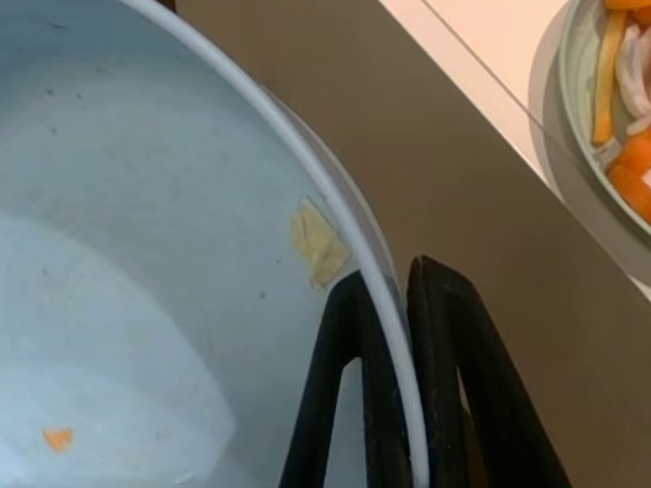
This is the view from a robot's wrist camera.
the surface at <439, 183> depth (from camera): 45.5 cm
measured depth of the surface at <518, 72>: 38.8 cm
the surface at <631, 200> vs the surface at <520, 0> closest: the surface at <631, 200>
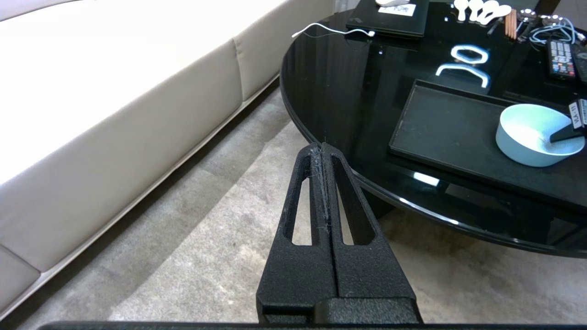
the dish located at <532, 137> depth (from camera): 53.5 cm
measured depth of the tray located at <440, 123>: 57.4 cm
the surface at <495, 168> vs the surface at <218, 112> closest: the surface at <495, 168>
